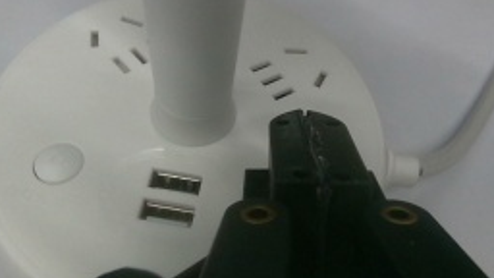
Prompt: What's the length of the vector from the round button @ column 60, row 163 to the upright stem @ column 192, row 12 (m)? Use a full sentence.
Response: A straight line from the round button @ column 60, row 163 to the upright stem @ column 192, row 12 would be 0.056 m long.

Prompt: What does the round button @ column 60, row 163 measure across (m)? Use a full sentence.
Response: The span of the round button @ column 60, row 163 from edge to edge is 0.012 m.

Prompt: Of the round button @ column 60, row 163 and the upright stem @ column 192, row 12, which lies nearer to the camera? Use a full sentence.
Response: When the round button @ column 60, row 163 and the upright stem @ column 192, row 12 are compared by distance to the camera, the closer is the upright stem.

